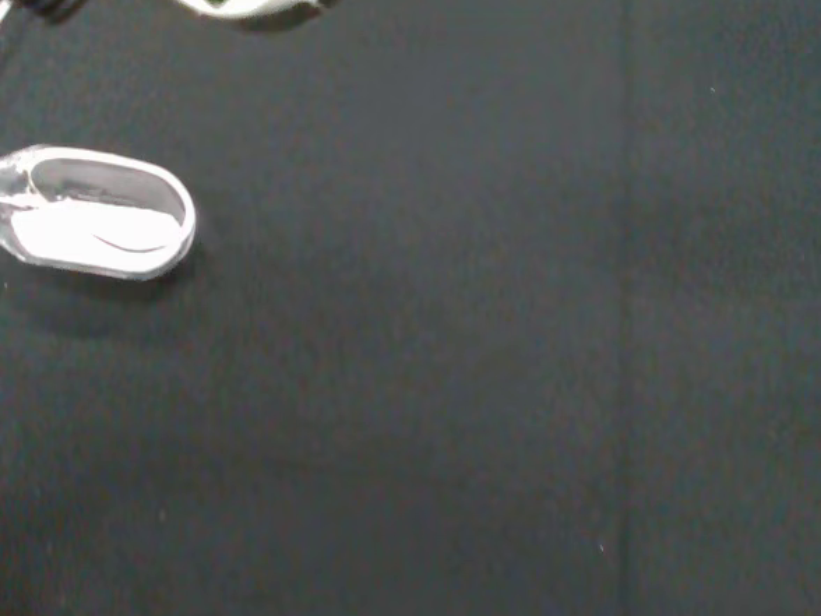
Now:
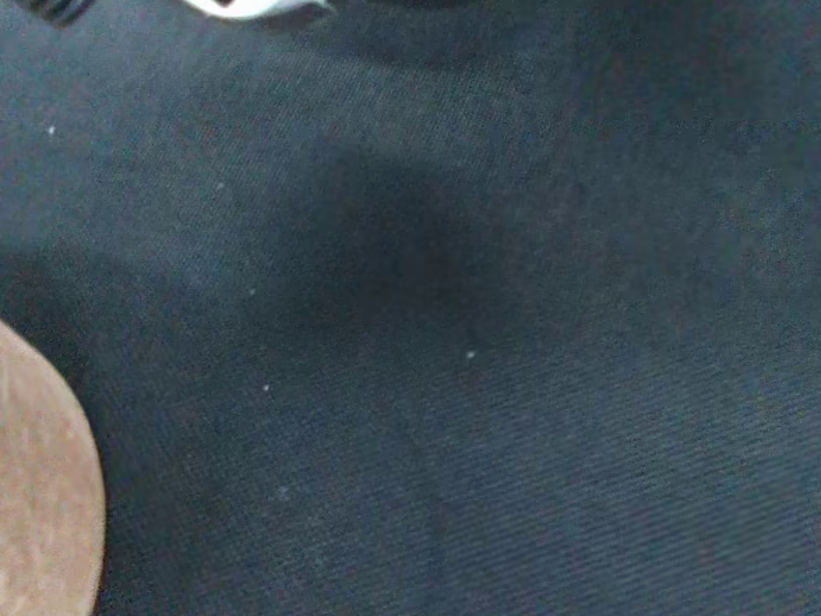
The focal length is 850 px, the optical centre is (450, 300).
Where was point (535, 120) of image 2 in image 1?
[201, 374]
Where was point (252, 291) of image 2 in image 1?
[36, 488]
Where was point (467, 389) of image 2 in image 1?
[161, 532]
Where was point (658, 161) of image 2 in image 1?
[267, 395]
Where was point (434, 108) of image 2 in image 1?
[143, 369]
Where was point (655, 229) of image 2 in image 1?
[263, 434]
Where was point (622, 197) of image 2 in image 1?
[247, 417]
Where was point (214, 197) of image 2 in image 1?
[9, 433]
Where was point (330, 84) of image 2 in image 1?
[79, 356]
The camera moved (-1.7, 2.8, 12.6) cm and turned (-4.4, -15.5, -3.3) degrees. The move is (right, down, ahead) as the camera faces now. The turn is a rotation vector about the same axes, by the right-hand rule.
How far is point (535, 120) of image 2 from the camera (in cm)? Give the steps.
In image 1: (201, 374)
Lens distortion: small
Without the rotation = (201, 374) rotated by (4.4, 15.5, 3.3) degrees = (436, 299)
Shift in y = 299 − 120 = 179 px
Pixels from centre = 299 − 300 = -1 px
Depth = (focal length × move down − pixels from centre × move ahead) / shift = (850 × 2.8 − (-1) × 12.6) / 179 = (2380 − (-12.6)) / 179 = 2392.6 / 179 = 13.4 cm
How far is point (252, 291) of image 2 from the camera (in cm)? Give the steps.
In image 1: (36, 488)
Lens distortion: small
Without the rotation = (36, 488) rotated by (4.4, 15.5, 3.3) degrees = (289, 392)
Shift in y = 392 − 291 = 101 px
Pixels from centre = 392 − 300 = 92 px
Depth = (focal length × move down − pixels from centre × move ahead) / shift = (850 × 2.8 − 92 × 12.6) / 101 = (2380 − 1159.2) / 101 = 1220.8 / 101 = 12.1 cm
